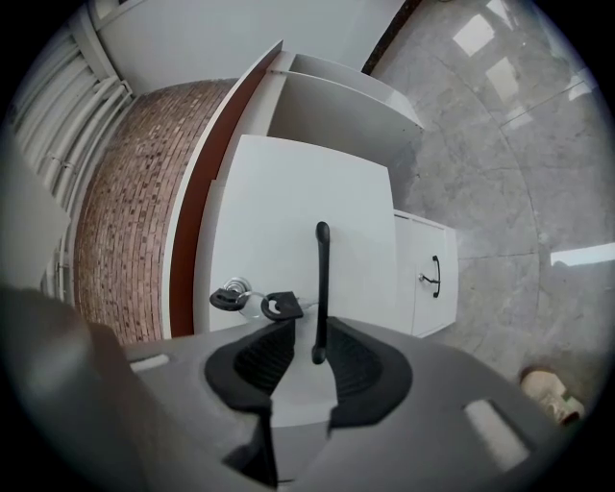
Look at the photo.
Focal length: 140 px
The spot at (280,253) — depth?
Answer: The depth is 12.1 cm.
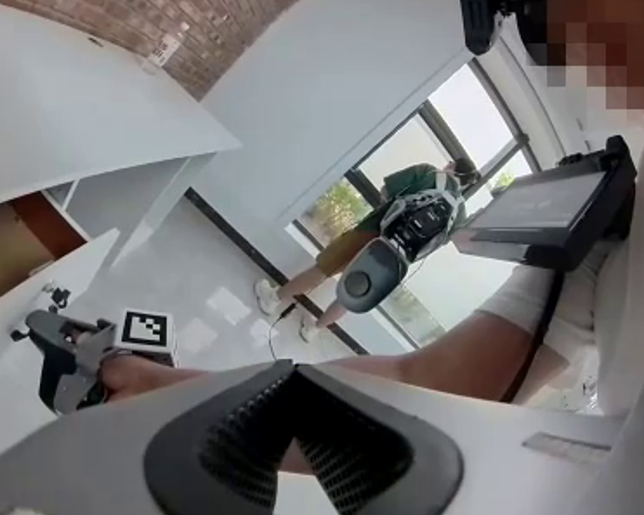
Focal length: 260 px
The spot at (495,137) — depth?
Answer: The depth is 223.1 cm.
